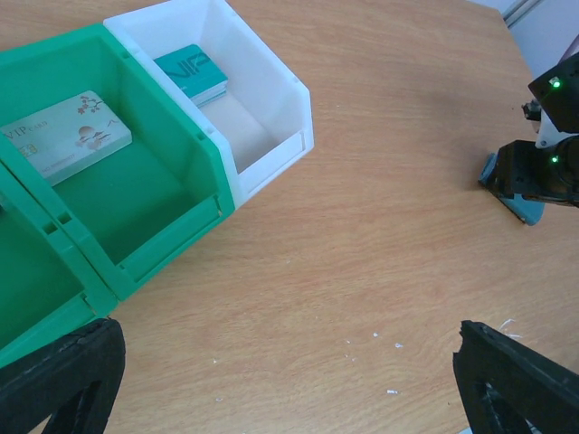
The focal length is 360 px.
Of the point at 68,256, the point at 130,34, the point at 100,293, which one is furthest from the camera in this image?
the point at 130,34

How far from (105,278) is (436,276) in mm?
357

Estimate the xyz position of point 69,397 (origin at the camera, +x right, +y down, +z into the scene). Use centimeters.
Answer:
(-4.5, 3.8, 7.2)

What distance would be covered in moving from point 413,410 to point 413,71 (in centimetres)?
48.2

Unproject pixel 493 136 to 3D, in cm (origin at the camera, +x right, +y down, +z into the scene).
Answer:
(34.4, -12.9, 58.4)

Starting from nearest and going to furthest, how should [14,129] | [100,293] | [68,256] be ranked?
[68,256], [100,293], [14,129]

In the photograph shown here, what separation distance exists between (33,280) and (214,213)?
0.473ft

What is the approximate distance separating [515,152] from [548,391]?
436mm

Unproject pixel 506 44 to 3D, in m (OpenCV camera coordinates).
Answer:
(0.460, -0.355, 0.734)

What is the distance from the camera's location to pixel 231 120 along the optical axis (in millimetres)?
388

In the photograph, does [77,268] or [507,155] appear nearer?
[77,268]

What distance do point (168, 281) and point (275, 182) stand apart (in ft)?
0.496

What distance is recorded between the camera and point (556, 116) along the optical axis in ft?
1.110

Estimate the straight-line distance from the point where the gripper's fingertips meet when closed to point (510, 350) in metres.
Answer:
0.052

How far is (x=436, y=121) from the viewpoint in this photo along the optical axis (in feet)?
1.763

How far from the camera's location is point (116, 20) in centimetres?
28.5

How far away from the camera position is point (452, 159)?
0.518 m

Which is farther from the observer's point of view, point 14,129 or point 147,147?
point 147,147

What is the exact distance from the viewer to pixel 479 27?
0.719 metres

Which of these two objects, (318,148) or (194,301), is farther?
(318,148)

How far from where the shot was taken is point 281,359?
0.317 metres

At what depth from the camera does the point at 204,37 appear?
0.371 meters

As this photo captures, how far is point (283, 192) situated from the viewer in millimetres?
383

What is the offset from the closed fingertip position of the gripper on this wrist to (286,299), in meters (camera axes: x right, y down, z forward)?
(-0.001, 0.048, 0.244)

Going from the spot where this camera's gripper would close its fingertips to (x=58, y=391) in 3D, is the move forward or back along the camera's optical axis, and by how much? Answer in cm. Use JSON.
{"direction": "back", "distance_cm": 2.6}

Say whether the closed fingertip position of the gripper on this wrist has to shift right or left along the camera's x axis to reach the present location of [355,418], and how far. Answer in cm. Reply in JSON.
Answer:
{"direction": "right", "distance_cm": 6.2}

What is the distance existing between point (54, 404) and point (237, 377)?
251mm
